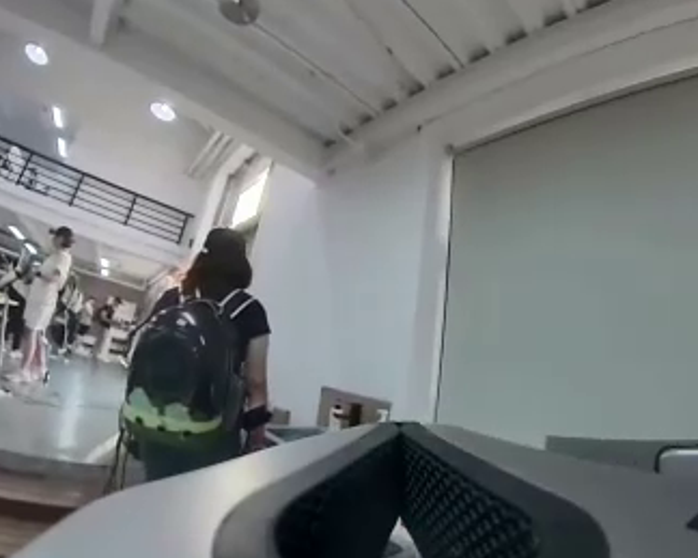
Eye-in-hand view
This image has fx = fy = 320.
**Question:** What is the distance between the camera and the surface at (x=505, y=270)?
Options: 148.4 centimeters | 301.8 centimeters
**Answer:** 148.4 centimeters

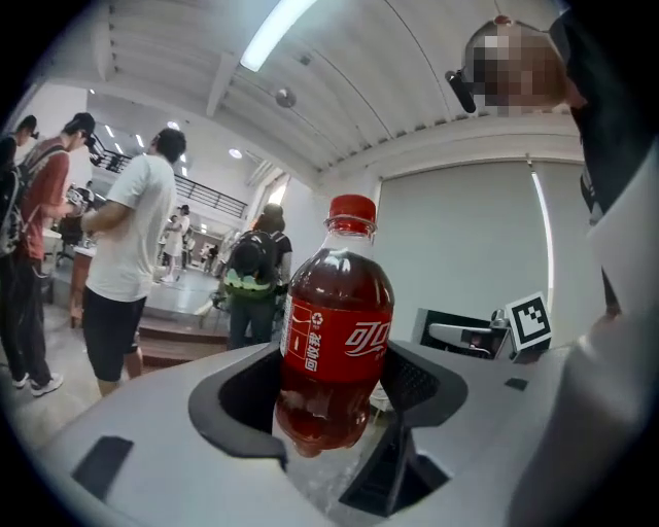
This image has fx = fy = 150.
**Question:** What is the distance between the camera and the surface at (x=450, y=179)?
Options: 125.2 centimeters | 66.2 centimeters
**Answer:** 125.2 centimeters

